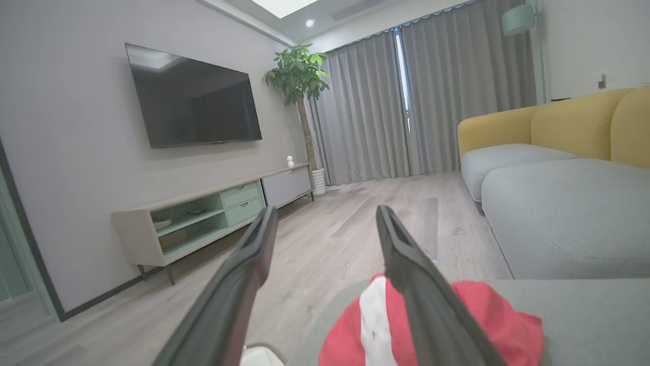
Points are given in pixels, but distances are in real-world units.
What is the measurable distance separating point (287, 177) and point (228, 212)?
0.854 metres

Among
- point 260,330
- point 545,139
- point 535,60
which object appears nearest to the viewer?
point 260,330

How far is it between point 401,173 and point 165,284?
10.384ft

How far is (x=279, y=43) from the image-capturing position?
3.402 m

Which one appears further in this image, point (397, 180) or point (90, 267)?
point (397, 180)

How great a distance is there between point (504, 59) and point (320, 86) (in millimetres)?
2250

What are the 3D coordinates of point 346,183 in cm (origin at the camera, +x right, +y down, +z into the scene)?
(35.2, -17.5, 407.9)

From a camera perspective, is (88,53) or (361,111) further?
(361,111)

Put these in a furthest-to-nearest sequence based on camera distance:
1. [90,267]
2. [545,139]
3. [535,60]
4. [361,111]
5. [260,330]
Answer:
[361,111] → [535,60] → [545,139] → [90,267] → [260,330]

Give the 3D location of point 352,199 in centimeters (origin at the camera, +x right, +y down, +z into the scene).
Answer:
(32.3, 6.0, 291.3)

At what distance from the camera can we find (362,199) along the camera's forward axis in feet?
9.262

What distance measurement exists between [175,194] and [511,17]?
11.802ft

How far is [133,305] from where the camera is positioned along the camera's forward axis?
4.528ft

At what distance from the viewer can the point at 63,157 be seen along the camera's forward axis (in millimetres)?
1389

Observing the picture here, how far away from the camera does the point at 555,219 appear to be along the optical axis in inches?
25.43

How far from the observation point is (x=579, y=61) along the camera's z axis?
187.8 centimetres

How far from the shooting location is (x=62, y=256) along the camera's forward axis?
134.9 cm

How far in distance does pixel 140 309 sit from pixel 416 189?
2547 mm

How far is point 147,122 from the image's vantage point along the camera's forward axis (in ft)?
5.656

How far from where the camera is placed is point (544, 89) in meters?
2.590

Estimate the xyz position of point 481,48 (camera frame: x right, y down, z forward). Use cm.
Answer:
(192.6, -179.5, 298.4)

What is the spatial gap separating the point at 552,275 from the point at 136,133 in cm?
231.8

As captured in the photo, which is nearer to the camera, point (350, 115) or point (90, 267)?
point (90, 267)
